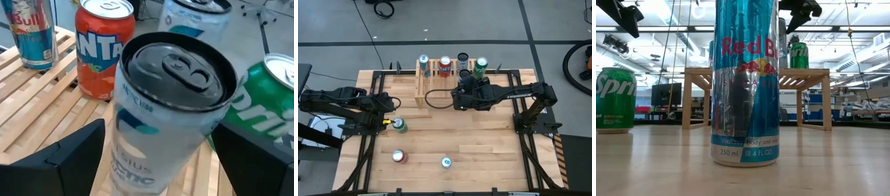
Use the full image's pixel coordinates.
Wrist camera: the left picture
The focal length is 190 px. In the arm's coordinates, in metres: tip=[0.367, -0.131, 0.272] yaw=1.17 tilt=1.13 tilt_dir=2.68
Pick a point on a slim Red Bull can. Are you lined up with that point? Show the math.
Slim Red Bull can: pixel (28, 27)
Spot straight below the gripper: (161, 125)
Gap right in the picture ≈ -0.147 m
Gap up in the picture ≈ 0.154 m
Picture right, in the arm's axes = (cos(yaw), sin(yaw)) = (cos(1.17), sin(1.17)) = (0.390, 0.921)
Picture up, in the arm's axes = (-sin(yaw), cos(yaw)) = (-0.921, 0.390)
Move = gap right × picture right + gap up × picture up = -0.147 × (0.390, 0.921) + 0.154 × (-0.921, 0.390) = (-0.199, -0.075) m
Target = tip + move = (0.367, -0.131) + (-0.199, -0.075) = (0.168, -0.206) m
Length of the move = √((-0.199)² + (-0.075)²) = 0.213 m
Lined up (within 0.02 m)? 0.213 ≥ 0.02, so no
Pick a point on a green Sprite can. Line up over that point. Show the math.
Green Sprite can: pixel (275, 100)
Spot straight below the gripper: (161, 125)
Gap right in the picture ≈ 0.104 m
Gap up in the picture ≈ 0.043 m
Picture right, in the arm's axes = (cos(yaw), sin(yaw)) = (cos(1.17), sin(1.17)) = (0.390, 0.921)
Picture up, in the arm's axes = (-sin(yaw), cos(yaw)) = (-0.921, 0.390)
Move = gap right × picture right + gap up × picture up = 0.104 × (0.390, 0.921) + 0.043 × (-0.921, 0.390) = (0.001, 0.113) m
Target = tip + move = (0.367, -0.131) + (0.001, 0.113) = (0.368, -0.018) m
Length of the move = √(0.001² + 0.113²) = 0.113 m
Lined up to begin with (within 0.02 m)? 0.113 ≥ 0.02, so no
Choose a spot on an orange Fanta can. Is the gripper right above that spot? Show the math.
Orange Fanta can: pixel (103, 45)
Spot straight below the gripper: (161, 125)
Gap right in the picture ≈ -0.049 m
Gap up in the picture ≈ 0.107 m
Picture right, in the arm's axes = (cos(yaw), sin(yaw)) = (cos(1.17), sin(1.17)) = (0.390, 0.921)
Picture up, in the arm's axes = (-sin(yaw), cos(yaw)) = (-0.921, 0.390)
Move = gap right × picture right + gap up × picture up = -0.049 × (0.390, 0.921) + 0.107 × (-0.921, 0.390) = (-0.118, -0.003) m
Target = tip + move = (0.367, -0.131) + (-0.118, -0.003) = (0.249, -0.134) m
Length of the move = √((-0.118)² + (-0.003)²) = 0.118 m
Lined up (within 0.02 m)? 0.118 ≥ 0.02, so no
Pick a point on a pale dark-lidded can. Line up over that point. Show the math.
Pale dark-lidded can: pixel (193, 10)
Spot straight below the gripper: (161, 125)
Gap right in the picture ≈ 0.023 m
Gap up in the picture ≈ 0.081 m
Picture right, in the arm's axes = (cos(yaw), sin(yaw)) = (cos(1.17), sin(1.17)) = (0.390, 0.921)
Picture up, in the arm's axes = (-sin(yaw), cos(yaw)) = (-0.921, 0.390)
Move = gap right × picture right + gap up × picture up = 0.023 × (0.390, 0.921) + 0.081 × (-0.921, 0.390) = (-0.066, 0.053) m
Target = tip + move = (0.367, -0.131) + (-0.066, 0.053) = (0.301, -0.078) m
Length of the move = √((-0.066)² + 0.053²) = 0.085 m
Lined up to begin with (within 0.02 m)? 0.085 ≥ 0.02, so no
